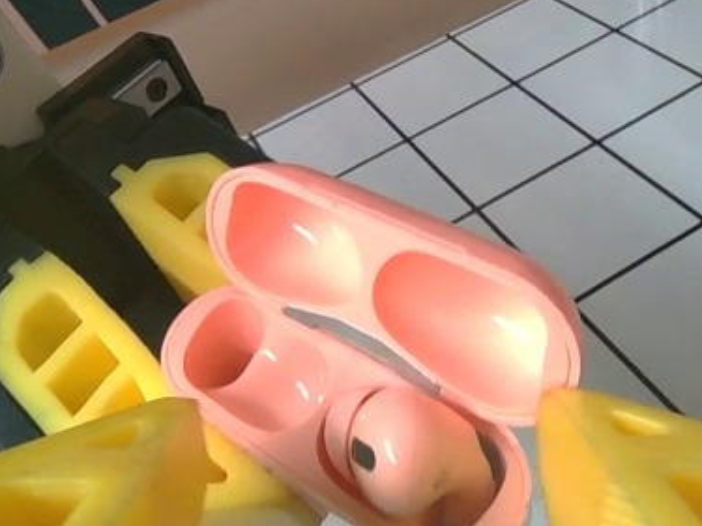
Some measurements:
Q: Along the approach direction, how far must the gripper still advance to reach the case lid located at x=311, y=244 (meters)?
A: 0.027
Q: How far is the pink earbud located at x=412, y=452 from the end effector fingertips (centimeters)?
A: 0.9
